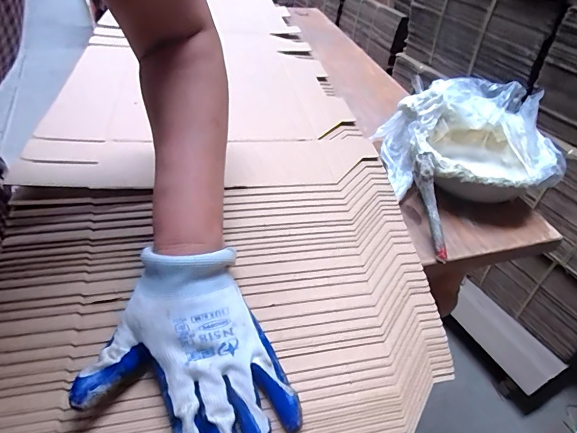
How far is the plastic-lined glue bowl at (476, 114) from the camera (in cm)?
59.7
